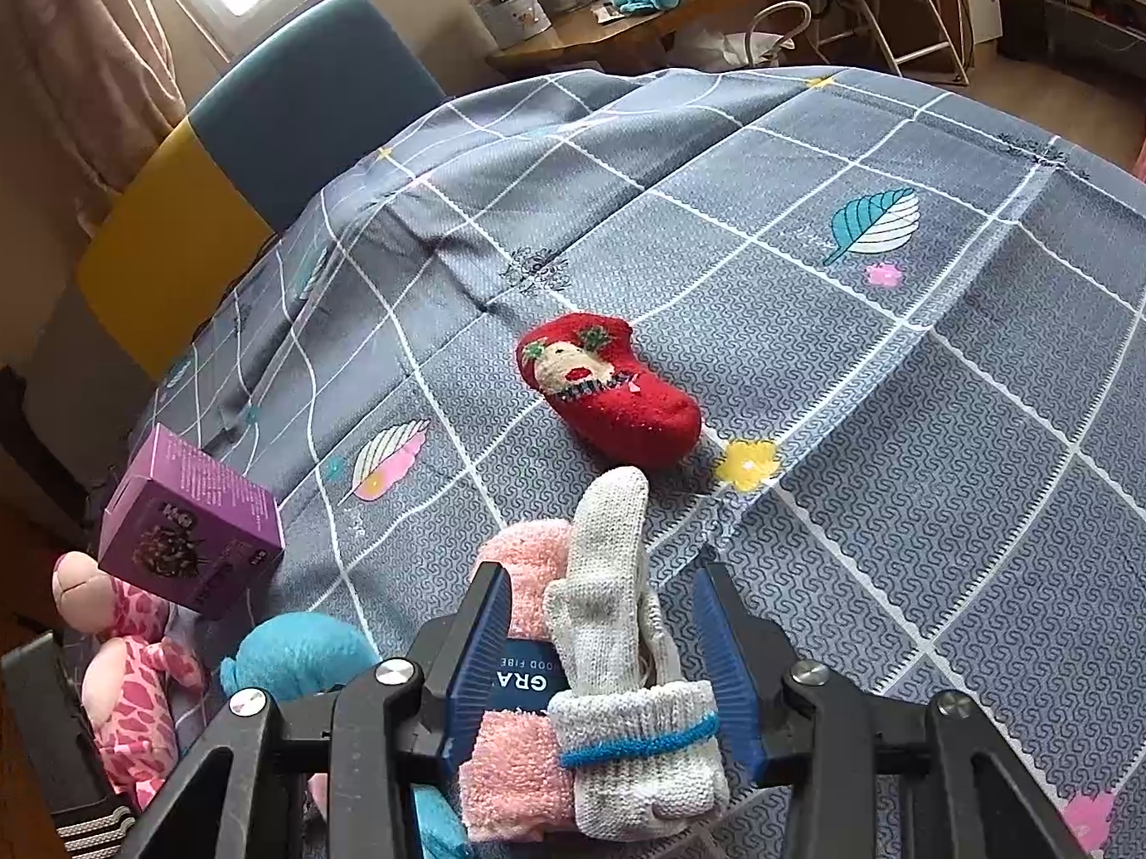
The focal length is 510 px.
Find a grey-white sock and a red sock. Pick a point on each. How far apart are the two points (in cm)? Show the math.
Grey-white sock: at (621, 606), depth: about 14.3 cm
Red sock: at (613, 390), depth: about 21.3 cm
Offset across the image: about 6.9 cm
Depth offset = 21.3 - 14.3 = 7.0 cm
Straight-line distance = sqrt(offset across the image^2 + depth offset^2) = sqrt(6.9^2 + 7.0^2) = 9.8 cm
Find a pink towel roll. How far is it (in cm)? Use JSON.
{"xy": [522, 764], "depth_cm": 13.5}
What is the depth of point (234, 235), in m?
0.64
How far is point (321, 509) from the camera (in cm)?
30.4
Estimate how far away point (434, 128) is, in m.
0.53
